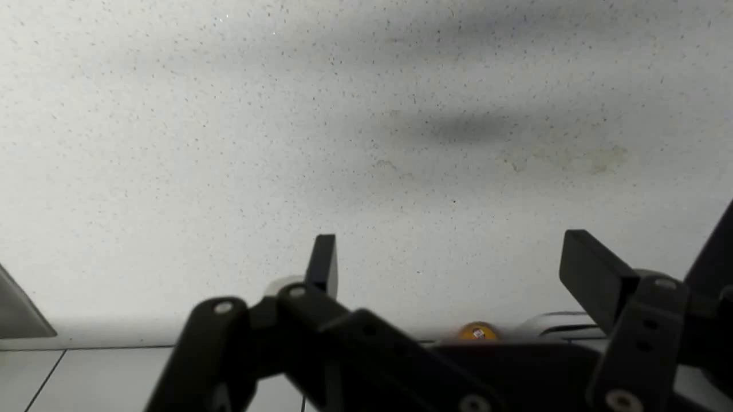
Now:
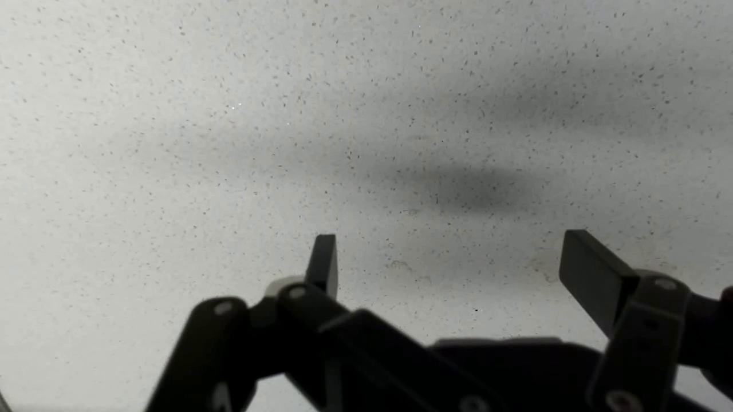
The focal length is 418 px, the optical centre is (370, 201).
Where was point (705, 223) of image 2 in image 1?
[651, 107]
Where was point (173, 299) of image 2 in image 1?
[184, 209]
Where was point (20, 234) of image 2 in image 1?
[35, 157]
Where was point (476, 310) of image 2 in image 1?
[454, 201]
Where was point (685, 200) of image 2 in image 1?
[634, 86]
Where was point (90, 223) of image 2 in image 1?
[99, 142]
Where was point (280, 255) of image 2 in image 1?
[277, 162]
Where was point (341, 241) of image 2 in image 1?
[330, 145]
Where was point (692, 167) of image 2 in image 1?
[639, 54]
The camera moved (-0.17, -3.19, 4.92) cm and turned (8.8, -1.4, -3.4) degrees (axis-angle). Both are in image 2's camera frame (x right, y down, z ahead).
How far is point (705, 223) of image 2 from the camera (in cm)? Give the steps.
In image 1: (651, 107)
Lens distortion: small
Without the rotation = (651, 107) rotated by (-8.8, 1.4, 3.4) degrees = (664, 189)
Shift in x = 664 - 705 = -41 px
Pixels from centre = 664 - 370 = 294 px
Depth = (focal length · move right - pixels from centre · move ahead) / shift = (418 · (-0.17) - 294 · 4.92) / (-41) = (-71.06 - 1446.48) / (-41) = -1517.54 / (-41) = 37.0 cm
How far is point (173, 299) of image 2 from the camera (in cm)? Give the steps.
In image 1: (184, 209)
Lens distortion: small
Without the rotation = (184, 209) rotated by (-8.8, 1.4, 3.4) degrees = (192, 263)
Shift in y = 263 - 299 = -36 px
Pixels from centre = 263 - 201 = 62 px
Depth = (focal length · move down - pixels from centre · move ahead) / shift = (418 · (-3.19) - 62 · 4.92) / (-36) = (-1333.42 - 305.04) / (-36) = -1638.46 / (-36) = 45.5 cm
